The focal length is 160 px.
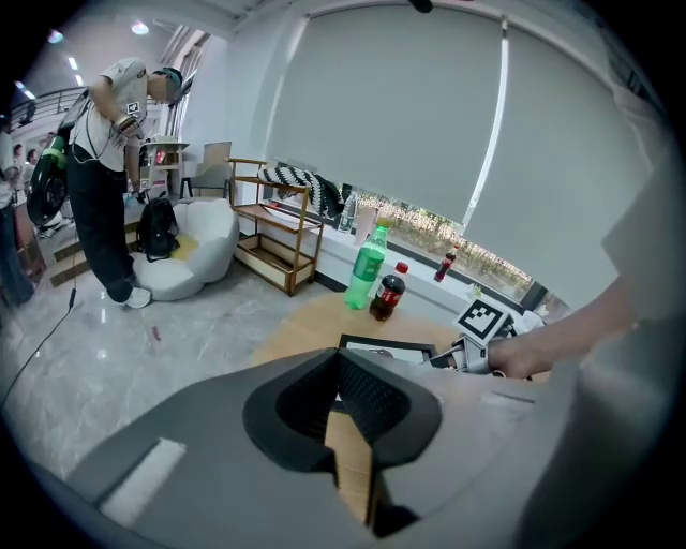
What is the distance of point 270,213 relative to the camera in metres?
1.180

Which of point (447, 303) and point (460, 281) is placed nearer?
point (447, 303)

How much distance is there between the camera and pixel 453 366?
0.642 ft

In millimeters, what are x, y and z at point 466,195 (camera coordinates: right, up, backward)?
(778, 469, -784)

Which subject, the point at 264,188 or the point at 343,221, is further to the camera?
the point at 264,188

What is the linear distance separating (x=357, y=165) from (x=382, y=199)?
12.37 inches

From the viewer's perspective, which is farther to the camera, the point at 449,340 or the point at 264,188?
the point at 264,188

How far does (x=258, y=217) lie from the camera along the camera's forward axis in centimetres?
92.6

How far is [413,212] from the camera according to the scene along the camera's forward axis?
3.540ft

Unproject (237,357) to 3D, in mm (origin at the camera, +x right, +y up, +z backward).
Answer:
(-480, -403, -634)

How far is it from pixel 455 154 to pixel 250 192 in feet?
5.639

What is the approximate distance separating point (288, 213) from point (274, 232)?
9.94 inches

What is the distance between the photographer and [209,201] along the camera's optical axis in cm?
107.3

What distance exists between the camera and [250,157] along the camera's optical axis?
119.9 centimetres

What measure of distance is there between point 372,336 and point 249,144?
69.06 inches

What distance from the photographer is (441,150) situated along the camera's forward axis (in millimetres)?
752

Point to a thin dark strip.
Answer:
(386, 350)

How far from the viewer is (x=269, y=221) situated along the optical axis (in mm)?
901
